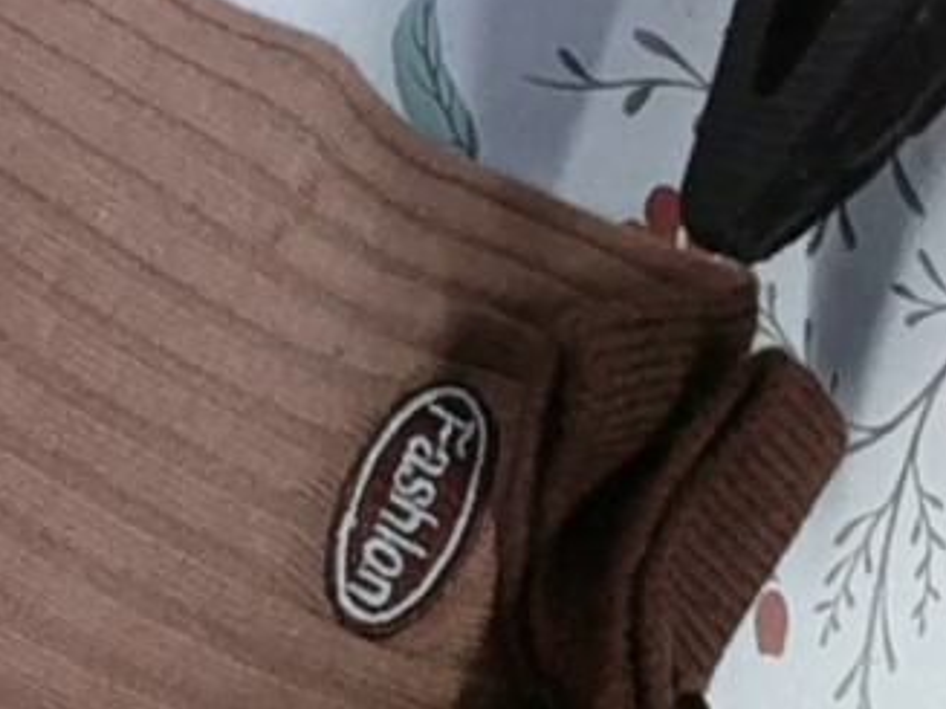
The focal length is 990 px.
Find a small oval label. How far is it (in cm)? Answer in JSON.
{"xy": [406, 516], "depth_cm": 9.2}
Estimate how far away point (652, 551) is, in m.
0.088
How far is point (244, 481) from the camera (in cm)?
8.7
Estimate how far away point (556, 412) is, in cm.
9.9
